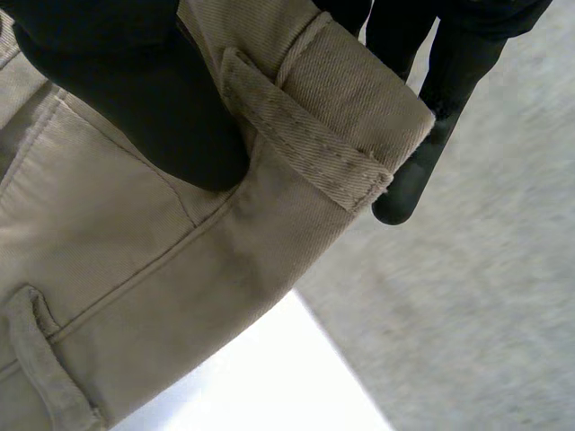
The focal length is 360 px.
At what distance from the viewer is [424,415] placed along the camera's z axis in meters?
0.646

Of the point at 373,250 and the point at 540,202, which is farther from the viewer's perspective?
the point at 373,250

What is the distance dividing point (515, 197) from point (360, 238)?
0.262 meters

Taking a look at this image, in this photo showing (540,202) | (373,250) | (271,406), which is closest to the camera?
(271,406)

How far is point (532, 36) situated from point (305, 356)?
62.8 cm

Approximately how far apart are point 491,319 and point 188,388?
1.634 feet

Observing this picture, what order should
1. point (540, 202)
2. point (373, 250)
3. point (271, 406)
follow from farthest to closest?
1. point (373, 250)
2. point (540, 202)
3. point (271, 406)

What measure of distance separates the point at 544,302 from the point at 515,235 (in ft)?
0.371

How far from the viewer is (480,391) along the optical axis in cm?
60.5

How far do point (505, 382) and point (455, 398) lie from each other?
88 millimetres

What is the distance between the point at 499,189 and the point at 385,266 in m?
0.229

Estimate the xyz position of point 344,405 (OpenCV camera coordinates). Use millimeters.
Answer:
(102, 328, 599)

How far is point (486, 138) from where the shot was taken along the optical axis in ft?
1.894

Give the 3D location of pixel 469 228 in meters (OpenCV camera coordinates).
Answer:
(0.313, 0.027, 0.596)

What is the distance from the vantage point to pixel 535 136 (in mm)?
550

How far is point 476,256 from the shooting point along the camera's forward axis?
59.5 cm

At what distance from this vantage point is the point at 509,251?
0.574 meters

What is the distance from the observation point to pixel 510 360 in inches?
22.96

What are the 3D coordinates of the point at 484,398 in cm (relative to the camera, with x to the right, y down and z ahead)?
(34.4, 32.0, 60.3)

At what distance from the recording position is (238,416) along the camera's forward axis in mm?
419

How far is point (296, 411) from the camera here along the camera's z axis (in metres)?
0.499

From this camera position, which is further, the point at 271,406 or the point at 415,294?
the point at 415,294

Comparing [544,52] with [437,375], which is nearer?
[544,52]
